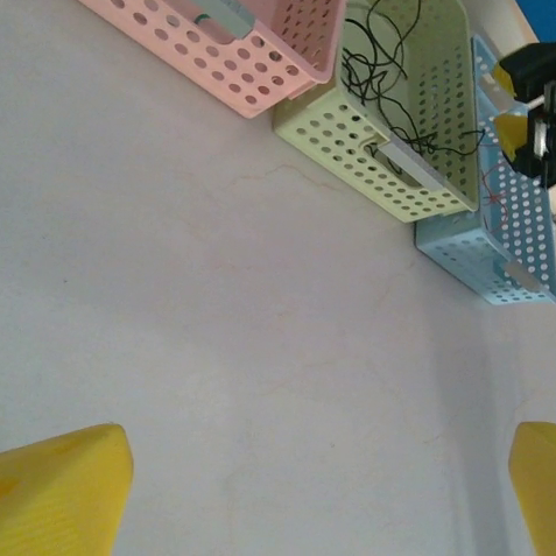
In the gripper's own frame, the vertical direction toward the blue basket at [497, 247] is down.
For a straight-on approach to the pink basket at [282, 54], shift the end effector 2.2 cm to the left and 7.3 cm up.
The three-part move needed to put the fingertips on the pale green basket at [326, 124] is 0.7 cm to the right, 2.4 cm up and 30.5 cm forward.
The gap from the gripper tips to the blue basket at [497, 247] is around 41.0 cm.
